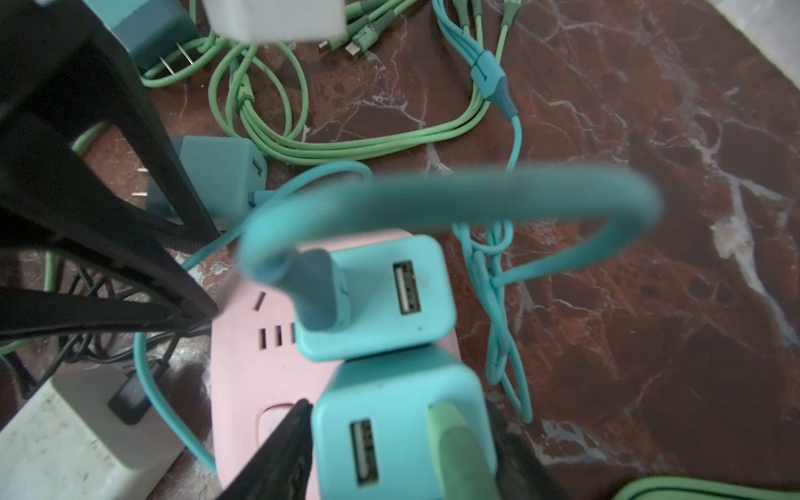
If a photographer sorted just the plug at column 379, row 396 and the pink rounded power strip at column 262, row 376 into near and far layers, would the plug at column 379, row 396 go in the background or the foreground?
A) the background B) the foreground
-> B
Pushing the pink rounded power strip at column 262, row 376 from its right side in the image, would it travel toward the edge or the middle of the photo?
A) the edge B) the middle
-> A
Taking the pink rounded power strip at column 262, row 376 as zero, is the gripper's sideways error toward the camera's left or right?
A) left B) right
-> B
Raising the minimum range of a depth filter until one of the plug at column 379, row 396 or the pink rounded power strip at column 262, row 376 is dropped, which goes first?
A) the pink rounded power strip B) the plug
-> B
